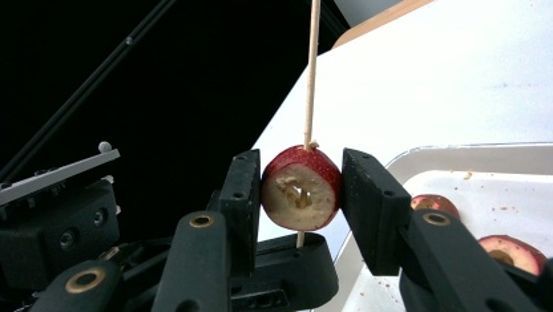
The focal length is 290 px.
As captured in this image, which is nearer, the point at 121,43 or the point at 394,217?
the point at 394,217

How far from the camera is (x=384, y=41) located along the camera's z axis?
0.39 metres

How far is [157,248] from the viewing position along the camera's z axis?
5.23 inches

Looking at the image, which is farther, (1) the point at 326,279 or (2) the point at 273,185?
(1) the point at 326,279

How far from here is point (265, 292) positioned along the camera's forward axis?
0.11 metres

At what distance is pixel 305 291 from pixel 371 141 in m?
0.20

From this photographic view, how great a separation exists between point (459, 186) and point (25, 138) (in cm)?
120.3

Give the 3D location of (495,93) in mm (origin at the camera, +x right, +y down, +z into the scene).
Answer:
(153, -44, 200)

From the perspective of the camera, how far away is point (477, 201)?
0.528 feet

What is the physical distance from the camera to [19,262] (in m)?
0.11

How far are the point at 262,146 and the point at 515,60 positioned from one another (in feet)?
1.15

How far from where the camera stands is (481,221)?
0.15 m

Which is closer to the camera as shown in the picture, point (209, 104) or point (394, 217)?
point (394, 217)

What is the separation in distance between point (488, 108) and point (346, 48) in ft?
1.05

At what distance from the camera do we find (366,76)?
0.36m

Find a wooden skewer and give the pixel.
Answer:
(311, 69)

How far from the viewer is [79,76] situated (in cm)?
99.7

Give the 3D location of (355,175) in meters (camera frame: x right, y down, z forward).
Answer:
(0.024, 0.006, 0.086)
